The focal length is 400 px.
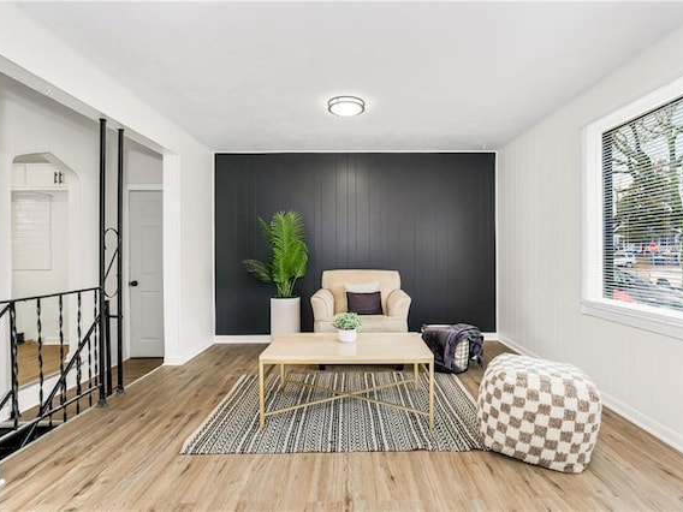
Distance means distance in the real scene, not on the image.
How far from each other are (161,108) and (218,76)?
1.03 m

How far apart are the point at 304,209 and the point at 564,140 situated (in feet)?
10.2

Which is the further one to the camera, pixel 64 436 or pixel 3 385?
pixel 3 385

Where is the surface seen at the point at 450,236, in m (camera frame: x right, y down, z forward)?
(1.45, -0.26, 5.35)

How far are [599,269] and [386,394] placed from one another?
202 centimetres

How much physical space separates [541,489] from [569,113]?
3033mm

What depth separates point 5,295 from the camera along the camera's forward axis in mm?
3304

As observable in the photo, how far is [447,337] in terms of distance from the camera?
3.89 m

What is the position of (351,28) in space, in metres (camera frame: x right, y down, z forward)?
(0.06, -1.33, 2.37)

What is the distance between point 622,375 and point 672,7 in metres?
2.32

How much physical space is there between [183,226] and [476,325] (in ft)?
12.6

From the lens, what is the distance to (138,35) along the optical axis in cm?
249

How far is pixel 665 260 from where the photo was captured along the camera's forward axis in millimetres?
2587

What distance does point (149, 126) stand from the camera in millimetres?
3751

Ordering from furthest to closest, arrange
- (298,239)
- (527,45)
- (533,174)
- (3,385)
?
(298,239)
(533,174)
(3,385)
(527,45)

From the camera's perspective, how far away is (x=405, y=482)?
2.06 meters

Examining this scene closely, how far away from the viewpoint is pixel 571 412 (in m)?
2.10

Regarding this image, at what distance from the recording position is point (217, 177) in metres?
5.41

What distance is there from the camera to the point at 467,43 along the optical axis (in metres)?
2.52

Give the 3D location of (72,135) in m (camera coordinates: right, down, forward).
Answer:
(-2.61, -1.18, 4.01)

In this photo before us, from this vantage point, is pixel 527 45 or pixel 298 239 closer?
pixel 527 45

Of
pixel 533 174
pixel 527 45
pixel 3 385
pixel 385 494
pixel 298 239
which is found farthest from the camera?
pixel 298 239

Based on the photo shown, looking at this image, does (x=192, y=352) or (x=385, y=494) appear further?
(x=192, y=352)
